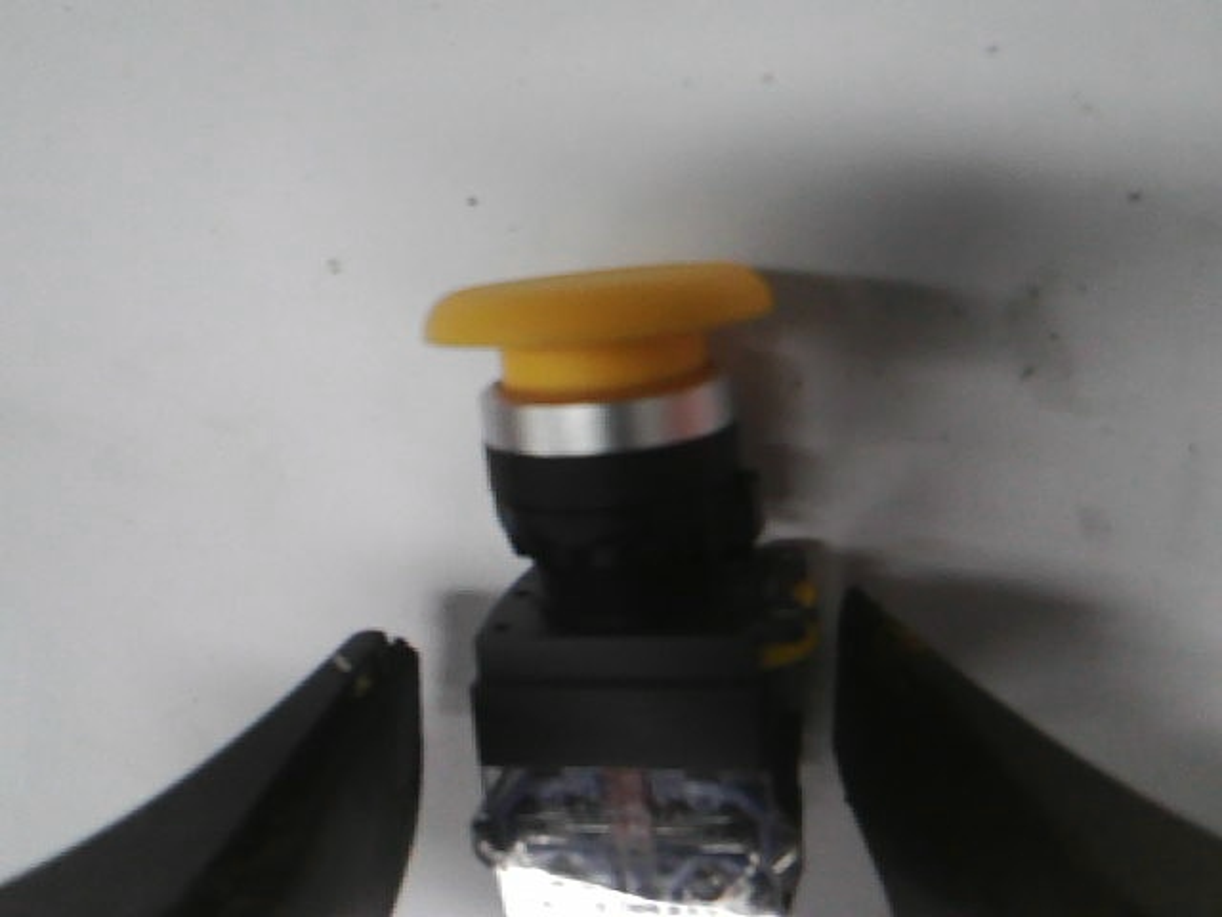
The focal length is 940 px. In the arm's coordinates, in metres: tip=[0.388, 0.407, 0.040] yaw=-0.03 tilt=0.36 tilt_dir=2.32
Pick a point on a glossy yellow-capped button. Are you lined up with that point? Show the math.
Glossy yellow-capped button: at (621, 575)
Where the gripper would land: (629, 694)
Gap right in the image ≈ 0.003 m
Gap up in the image ≈ 0.019 m
Image right, in the arm's axes = (cos(yaw), sin(yaw)) = (cos(-0.03), sin(-0.03)) = (1.000, -0.030)
Image up, in the arm's axes = (-sin(yaw), cos(yaw)) = (0.030, 1.000)
Move = gap right × image right + gap up × image up = 0.003 × (1.000, -0.030) + 0.019 × (0.030, 1.000) = (0.004, 0.019) m
Target = tip + move = (0.388, 0.407) + (0.004, 0.019) = (0.392, 0.426) m
Distance to move = √(0.004² + 0.019²) = 0.019 m
Lined up (within 0.02 m)? 0.019 < 0.02, so yes
